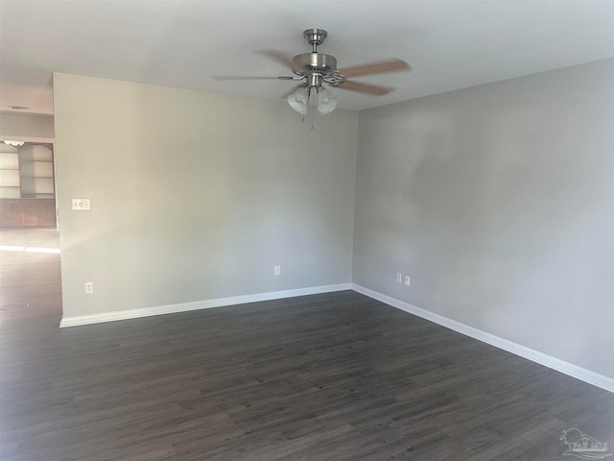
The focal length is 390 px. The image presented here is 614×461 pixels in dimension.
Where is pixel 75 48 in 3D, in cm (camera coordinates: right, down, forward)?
(-177, -139, 301)

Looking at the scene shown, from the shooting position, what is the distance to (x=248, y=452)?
87.0 inches

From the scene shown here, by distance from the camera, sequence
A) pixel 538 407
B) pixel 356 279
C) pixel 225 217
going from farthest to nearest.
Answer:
pixel 356 279
pixel 225 217
pixel 538 407

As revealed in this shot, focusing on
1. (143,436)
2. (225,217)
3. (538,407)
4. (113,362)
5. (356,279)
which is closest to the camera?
(143,436)

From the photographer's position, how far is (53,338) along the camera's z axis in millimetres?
3715

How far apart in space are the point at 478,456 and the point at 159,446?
1.81 meters

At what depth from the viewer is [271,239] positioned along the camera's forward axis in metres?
5.08

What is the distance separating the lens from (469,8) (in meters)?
2.16

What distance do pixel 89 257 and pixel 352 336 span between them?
285cm

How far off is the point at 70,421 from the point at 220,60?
9.18 ft

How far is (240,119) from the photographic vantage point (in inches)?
184

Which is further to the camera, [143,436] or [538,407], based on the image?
[538,407]

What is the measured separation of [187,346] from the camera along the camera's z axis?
3.64 m

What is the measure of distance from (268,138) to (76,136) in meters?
2.07

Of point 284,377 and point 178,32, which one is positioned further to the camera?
point 284,377

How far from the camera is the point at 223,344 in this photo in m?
3.71

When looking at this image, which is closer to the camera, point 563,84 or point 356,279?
point 563,84

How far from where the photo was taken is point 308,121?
5.14m

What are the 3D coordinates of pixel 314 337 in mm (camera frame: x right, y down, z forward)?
(72, 1071, 3934)

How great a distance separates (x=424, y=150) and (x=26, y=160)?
11.0 metres

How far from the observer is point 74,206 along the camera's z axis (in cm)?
398

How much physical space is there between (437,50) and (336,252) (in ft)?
10.5

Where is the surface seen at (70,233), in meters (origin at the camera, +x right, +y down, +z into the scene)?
(-2.40, 0.03, 3.99)
